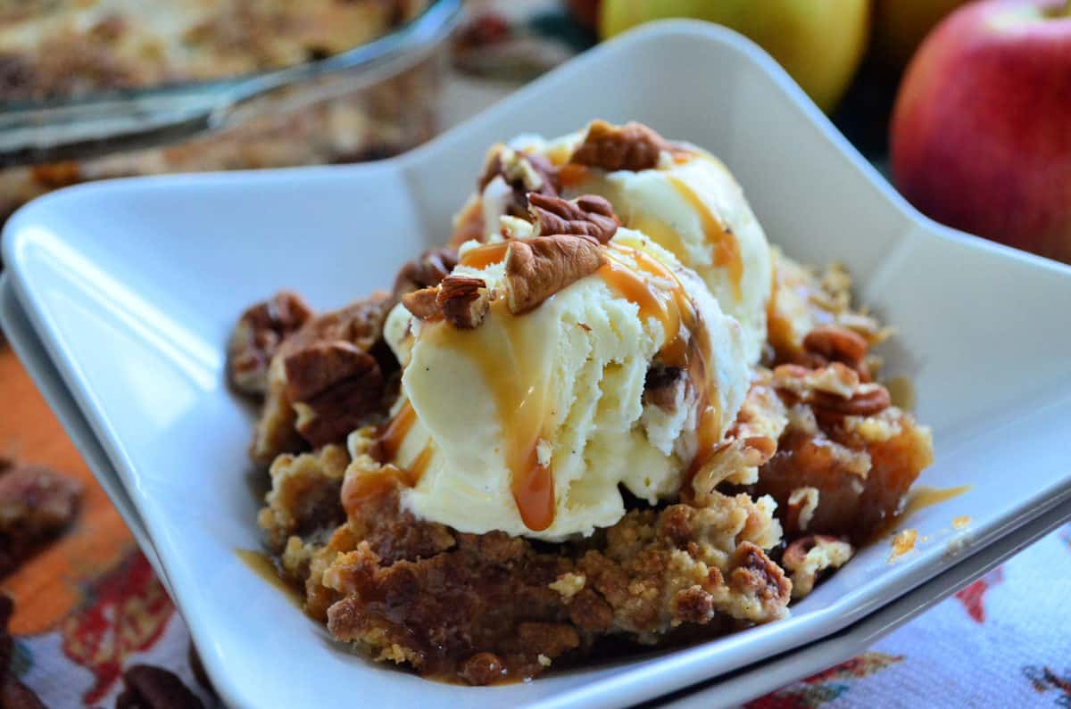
To grasp the vanilla ice cream scoop seen at (562, 394), the gripper must open about 5.9 cm.
The width across the caramel drip seen at (514, 399) works out to 0.9 cm.
The width of the apple crumble dessert seen at (577, 421) is 10.0 cm.
The width across the caramel sauce drizzle seen at (676, 334) works out to 0.8 cm.
Out of the pecan half seen at (262, 340) and the apple crumble dessert seen at (577, 421), the one further from the camera is the pecan half.
